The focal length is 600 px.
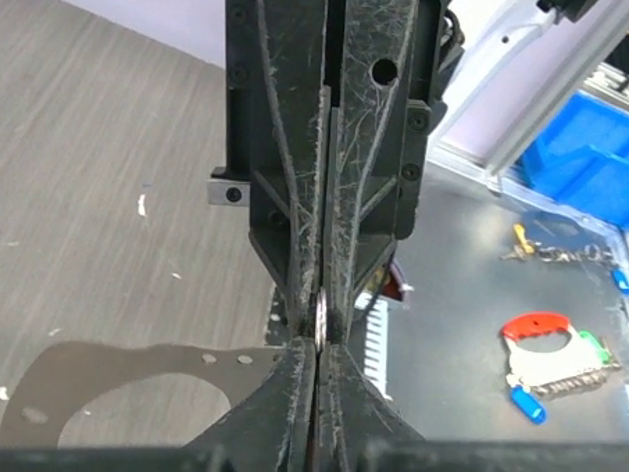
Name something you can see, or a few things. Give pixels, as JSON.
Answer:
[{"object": "keyring", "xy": [324, 315]}]

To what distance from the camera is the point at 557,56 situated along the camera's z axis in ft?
2.604

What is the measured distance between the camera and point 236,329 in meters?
0.564

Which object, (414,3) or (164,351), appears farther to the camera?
(164,351)

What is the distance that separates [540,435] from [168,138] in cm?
52.6

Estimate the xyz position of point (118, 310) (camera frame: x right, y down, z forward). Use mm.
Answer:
(-173, 66, 529)

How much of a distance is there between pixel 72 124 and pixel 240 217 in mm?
203

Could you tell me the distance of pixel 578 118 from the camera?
0.974 meters

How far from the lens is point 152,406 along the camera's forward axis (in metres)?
0.485

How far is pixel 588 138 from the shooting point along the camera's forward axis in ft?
3.285

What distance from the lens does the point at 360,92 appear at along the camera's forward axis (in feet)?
0.569

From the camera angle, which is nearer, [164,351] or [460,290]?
[164,351]

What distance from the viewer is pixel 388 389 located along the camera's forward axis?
58.7cm

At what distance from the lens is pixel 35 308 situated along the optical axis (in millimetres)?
500

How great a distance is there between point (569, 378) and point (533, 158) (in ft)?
1.212

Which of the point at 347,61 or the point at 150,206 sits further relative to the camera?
the point at 150,206

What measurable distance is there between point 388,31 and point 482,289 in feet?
1.993

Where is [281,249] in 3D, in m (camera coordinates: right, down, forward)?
(-0.011, 0.005, 0.204)
